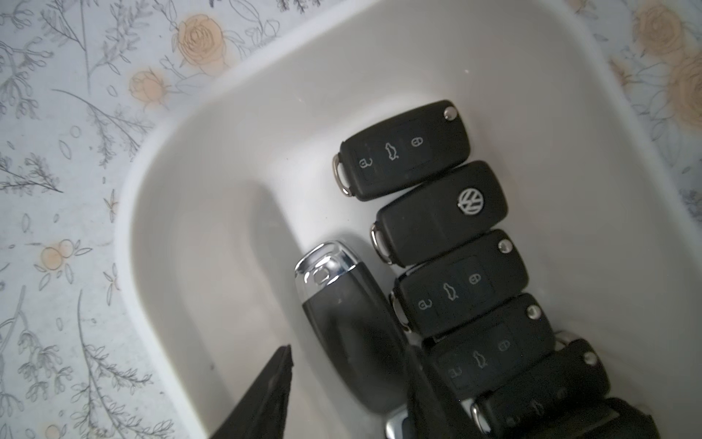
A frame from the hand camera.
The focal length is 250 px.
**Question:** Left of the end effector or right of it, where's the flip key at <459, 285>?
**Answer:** Right.

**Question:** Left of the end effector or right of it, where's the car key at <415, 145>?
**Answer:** Right.

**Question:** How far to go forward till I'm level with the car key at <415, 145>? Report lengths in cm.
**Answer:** Approximately 6.3 cm.

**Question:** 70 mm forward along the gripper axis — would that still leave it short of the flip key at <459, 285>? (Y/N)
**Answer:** N

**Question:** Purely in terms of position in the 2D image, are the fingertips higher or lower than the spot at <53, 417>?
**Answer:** Higher.

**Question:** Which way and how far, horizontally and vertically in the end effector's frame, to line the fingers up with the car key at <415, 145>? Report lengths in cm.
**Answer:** 3.3 cm right, 6.4 cm up.

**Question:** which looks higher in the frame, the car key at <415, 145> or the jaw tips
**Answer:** The car key at <415, 145>.

